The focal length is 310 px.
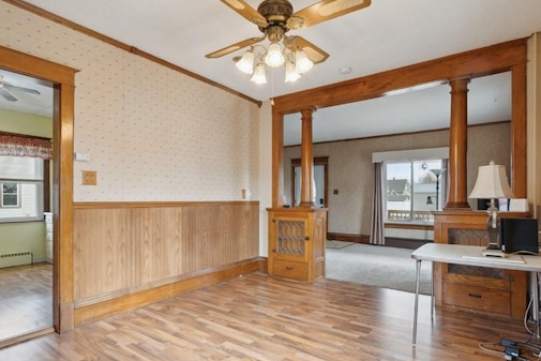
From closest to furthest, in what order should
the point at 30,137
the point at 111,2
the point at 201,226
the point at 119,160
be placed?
the point at 111,2, the point at 119,160, the point at 201,226, the point at 30,137

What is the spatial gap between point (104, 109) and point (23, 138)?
10.4 ft

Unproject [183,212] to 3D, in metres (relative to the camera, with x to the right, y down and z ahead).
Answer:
(-1.06, 0.40, 3.66)

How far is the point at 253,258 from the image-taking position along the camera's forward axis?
15.5 feet

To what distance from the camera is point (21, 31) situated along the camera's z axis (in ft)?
7.92

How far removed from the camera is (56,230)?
2.55 m

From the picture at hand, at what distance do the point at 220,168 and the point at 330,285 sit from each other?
2164mm

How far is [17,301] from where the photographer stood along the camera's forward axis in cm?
319

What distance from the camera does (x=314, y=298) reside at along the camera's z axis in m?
3.47

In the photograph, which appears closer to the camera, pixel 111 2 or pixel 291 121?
pixel 111 2

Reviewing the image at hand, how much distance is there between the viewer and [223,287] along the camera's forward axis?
3.85 m

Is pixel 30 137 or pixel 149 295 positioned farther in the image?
pixel 30 137

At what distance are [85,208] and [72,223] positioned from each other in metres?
0.17

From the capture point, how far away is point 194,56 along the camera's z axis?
134 inches

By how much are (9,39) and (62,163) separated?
0.99 m

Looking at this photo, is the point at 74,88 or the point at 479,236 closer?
the point at 74,88

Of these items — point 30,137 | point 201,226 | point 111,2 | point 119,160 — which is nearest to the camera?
point 111,2

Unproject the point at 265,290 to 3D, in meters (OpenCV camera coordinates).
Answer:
(-0.07, 1.37, 3.74)

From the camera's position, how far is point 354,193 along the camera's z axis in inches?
320

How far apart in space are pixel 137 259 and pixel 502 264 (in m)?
3.14

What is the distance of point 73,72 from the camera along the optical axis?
2693 millimetres

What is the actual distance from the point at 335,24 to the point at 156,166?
2.28 m

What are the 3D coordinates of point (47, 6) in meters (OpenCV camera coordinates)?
(-1.79, -1.39, 2.48)
